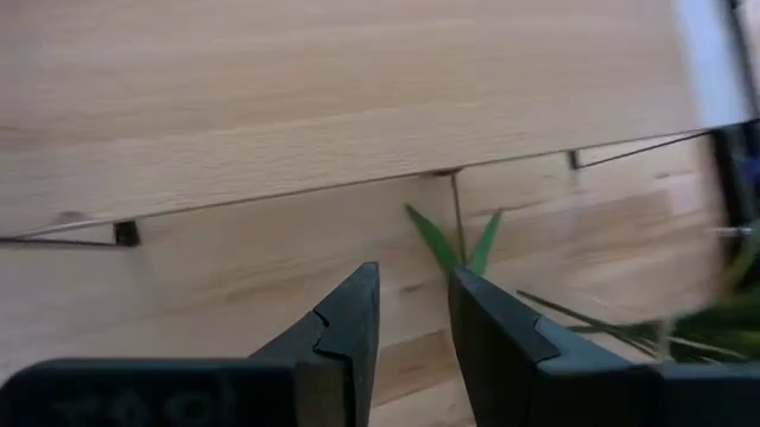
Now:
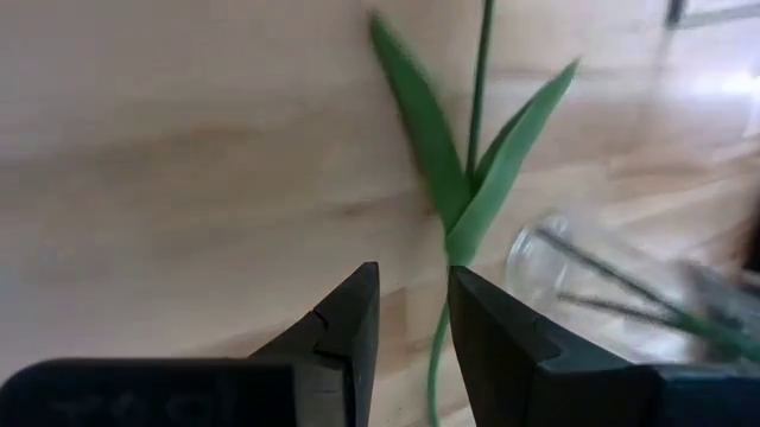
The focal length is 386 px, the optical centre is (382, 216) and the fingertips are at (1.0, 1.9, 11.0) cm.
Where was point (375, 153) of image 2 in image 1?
[416, 261]
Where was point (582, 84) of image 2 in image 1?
[526, 210]
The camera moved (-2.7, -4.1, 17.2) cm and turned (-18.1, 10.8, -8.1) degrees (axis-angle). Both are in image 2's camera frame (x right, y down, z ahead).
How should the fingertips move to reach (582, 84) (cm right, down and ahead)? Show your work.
Same point in image 1: (526, 210)
Lens distortion: small
Without the rotation = (526, 210) rotated by (18.1, -10.8, 8.1) degrees = (460, 103)
Parallax in x = 460 - 582 = -122 px
Pixels from centre = 460 - 382 = 78 px
Depth = (focal length * move right - pixels from centre * move ahead) / parallax = (386 * (-2.7) - 78 * 17.2) / (-122) = (-1042.2 - 1341.6) / (-122) = -2383.8 / (-122) = 19.5 cm
Right of the camera = (x - centre x) * depth / focal length = (582 - 382) * 19.5 / 386 = 10.1 cm
Down from the camera = (y - centre y) * depth / focal length = (84 - 216) * 19.5 / 386 = -6.7 cm
From the fingertips = (right, down, depth) - fingertips = (10.1, -6.7, 19.5) - (1.0, 1.9, 11.0) = (9.1, -8.6, 8.5) cm
Between the fingers? no
